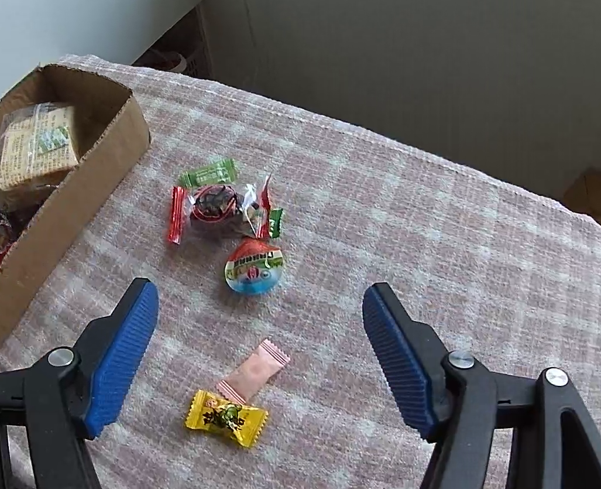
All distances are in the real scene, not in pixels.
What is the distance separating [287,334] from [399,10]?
570mm

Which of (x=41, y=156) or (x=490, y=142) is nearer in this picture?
(x=41, y=156)

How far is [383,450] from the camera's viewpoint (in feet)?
0.695

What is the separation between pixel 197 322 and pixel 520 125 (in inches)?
28.03

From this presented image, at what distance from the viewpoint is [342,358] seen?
0.240 meters

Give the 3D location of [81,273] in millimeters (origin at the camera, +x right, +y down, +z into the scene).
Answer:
(-176, 29, 255)

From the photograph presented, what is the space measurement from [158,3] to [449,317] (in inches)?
26.81

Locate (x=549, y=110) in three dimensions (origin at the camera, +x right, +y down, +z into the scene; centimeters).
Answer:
(50.7, -23.9, 55.8)

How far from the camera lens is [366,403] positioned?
0.747ft

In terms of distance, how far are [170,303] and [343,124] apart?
0.730ft

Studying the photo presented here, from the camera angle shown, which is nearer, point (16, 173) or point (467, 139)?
point (16, 173)

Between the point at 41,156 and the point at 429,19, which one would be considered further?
the point at 429,19

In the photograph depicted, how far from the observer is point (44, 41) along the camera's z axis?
1.141 feet

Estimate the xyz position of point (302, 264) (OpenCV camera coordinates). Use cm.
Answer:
(0.1, 1.5, 26.8)

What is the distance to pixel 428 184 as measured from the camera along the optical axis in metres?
0.299

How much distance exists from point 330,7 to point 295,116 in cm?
39.6

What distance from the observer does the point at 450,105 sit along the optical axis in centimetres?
65.5

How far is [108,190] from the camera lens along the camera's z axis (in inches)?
10.87

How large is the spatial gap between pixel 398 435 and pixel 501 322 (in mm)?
116

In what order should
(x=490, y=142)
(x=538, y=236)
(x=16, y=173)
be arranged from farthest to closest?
(x=490, y=142), (x=538, y=236), (x=16, y=173)

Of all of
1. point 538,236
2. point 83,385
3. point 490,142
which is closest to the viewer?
point 83,385

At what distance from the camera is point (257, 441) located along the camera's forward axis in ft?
0.697

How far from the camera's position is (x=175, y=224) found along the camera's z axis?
26.4cm
